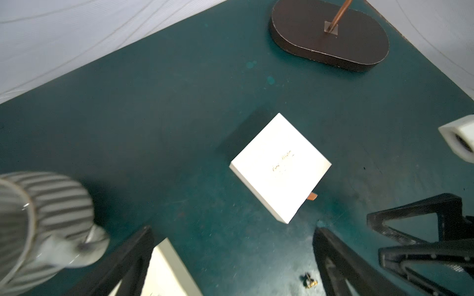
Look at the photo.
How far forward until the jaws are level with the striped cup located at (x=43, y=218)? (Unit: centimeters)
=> 3.9
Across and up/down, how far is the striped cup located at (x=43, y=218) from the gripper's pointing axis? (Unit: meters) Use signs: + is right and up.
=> [-0.167, -0.030]
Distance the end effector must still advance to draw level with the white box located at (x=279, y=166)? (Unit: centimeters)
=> 10.4
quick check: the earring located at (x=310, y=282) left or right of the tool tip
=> right
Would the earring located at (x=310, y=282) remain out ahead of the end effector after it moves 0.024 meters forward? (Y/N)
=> Y.
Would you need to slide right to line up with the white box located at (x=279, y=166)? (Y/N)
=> Y.
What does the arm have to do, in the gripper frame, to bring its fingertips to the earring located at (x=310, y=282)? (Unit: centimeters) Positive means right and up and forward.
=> [9.0, -14.3, 4.6]
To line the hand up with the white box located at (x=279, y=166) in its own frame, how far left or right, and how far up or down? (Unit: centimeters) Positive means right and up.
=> [5.2, -2.4]
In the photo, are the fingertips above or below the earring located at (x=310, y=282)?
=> Above.
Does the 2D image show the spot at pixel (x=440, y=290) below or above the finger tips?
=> Below.
